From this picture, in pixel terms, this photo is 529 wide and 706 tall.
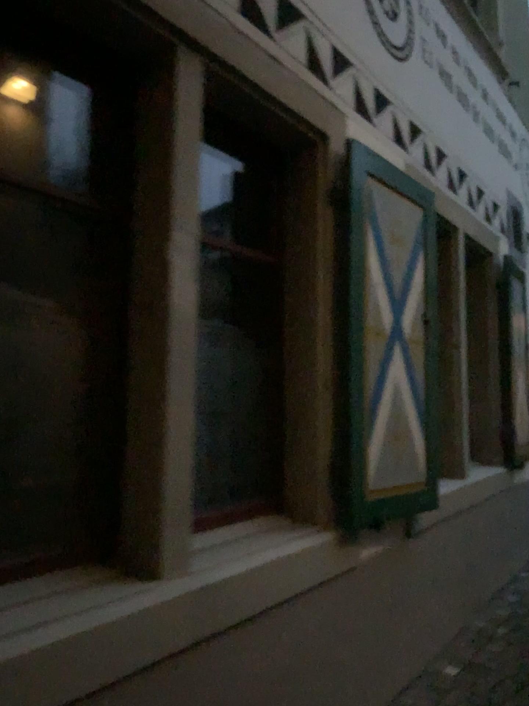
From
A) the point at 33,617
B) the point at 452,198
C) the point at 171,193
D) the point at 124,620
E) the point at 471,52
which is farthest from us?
the point at 471,52

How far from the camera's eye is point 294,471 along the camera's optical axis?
2291mm

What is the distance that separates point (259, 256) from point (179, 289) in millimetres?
845

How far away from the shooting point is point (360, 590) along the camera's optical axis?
7.91 feet

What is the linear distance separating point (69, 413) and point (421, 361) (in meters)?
1.83

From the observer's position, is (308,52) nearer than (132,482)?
No

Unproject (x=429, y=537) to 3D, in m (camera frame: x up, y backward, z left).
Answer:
(-0.99, -3.06, -0.85)

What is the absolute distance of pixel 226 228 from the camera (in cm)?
271

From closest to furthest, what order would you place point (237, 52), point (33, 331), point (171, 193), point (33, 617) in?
point (33, 617), point (33, 331), point (171, 193), point (237, 52)

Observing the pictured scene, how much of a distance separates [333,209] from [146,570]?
1506 millimetres

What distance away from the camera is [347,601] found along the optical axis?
2.31m

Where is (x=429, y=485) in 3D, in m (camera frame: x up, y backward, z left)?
(-0.65, -2.77, -0.77)

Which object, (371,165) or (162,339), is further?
(371,165)

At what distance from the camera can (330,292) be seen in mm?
2357

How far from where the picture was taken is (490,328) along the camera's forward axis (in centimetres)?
441

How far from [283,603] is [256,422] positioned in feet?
2.25

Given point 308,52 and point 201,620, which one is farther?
point 308,52

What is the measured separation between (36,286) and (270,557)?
1.08 meters

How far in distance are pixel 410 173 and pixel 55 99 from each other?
5.95ft

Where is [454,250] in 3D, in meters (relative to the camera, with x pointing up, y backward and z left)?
(0.60, -3.82, -1.23)

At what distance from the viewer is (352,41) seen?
2.59 metres

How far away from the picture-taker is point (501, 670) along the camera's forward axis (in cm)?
288

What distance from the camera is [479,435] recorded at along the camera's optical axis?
4262mm
